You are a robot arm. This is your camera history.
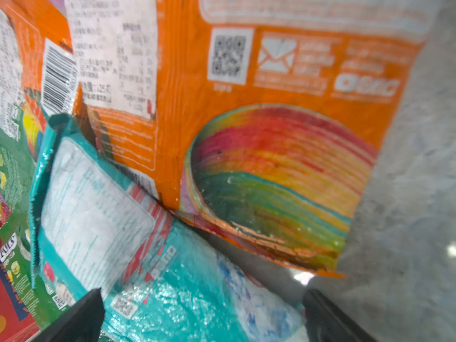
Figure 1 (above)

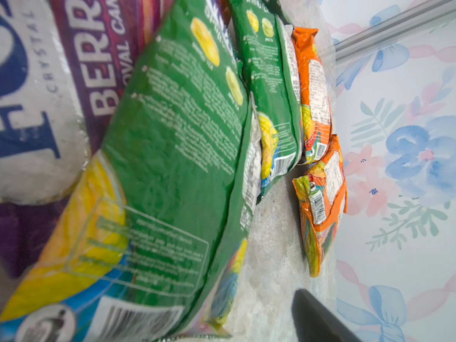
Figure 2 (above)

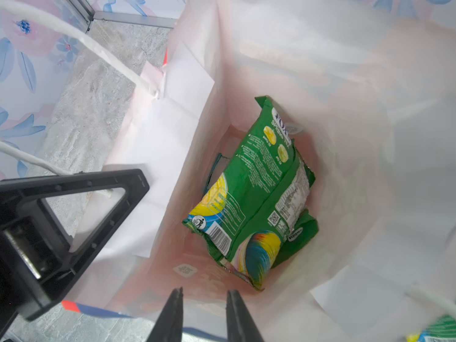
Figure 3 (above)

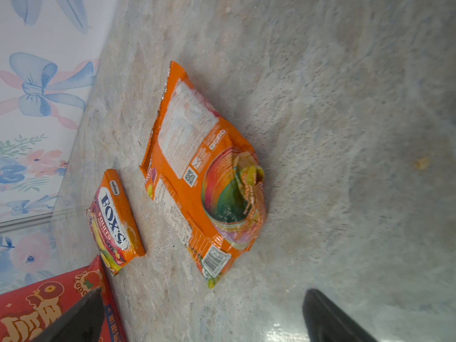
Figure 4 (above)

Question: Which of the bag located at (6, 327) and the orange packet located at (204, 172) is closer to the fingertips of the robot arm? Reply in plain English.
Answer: The orange packet sits closer.

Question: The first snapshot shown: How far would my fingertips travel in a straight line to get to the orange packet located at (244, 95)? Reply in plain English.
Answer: About 8.3 cm.

